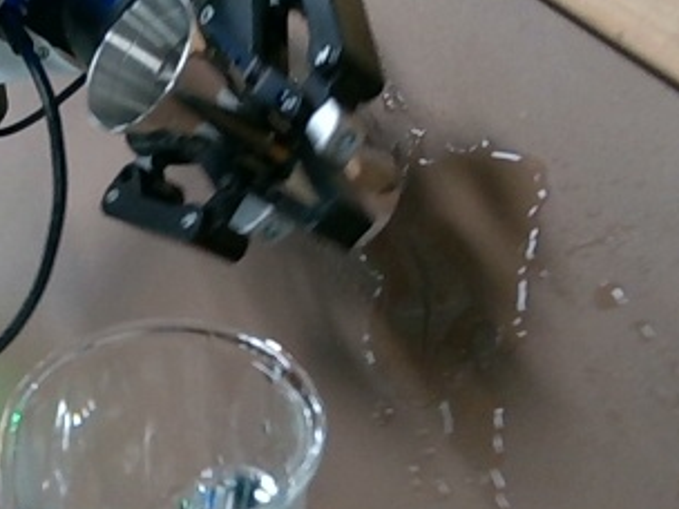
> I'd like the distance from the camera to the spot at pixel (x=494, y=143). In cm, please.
It's roughly 37.2 centimetres from the lens.
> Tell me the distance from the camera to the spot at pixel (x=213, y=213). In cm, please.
Around 27.5 centimetres.
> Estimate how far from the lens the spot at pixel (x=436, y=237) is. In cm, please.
37.8 centimetres.
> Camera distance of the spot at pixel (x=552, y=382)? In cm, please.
Somewhere near 31.8 centimetres.
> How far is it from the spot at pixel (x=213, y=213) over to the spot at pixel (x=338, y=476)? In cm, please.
They're about 15.4 centimetres apart.
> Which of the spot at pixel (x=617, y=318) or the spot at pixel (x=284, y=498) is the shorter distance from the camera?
That would be the spot at pixel (x=284, y=498).
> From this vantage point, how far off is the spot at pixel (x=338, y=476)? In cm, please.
It's about 37.6 centimetres away.
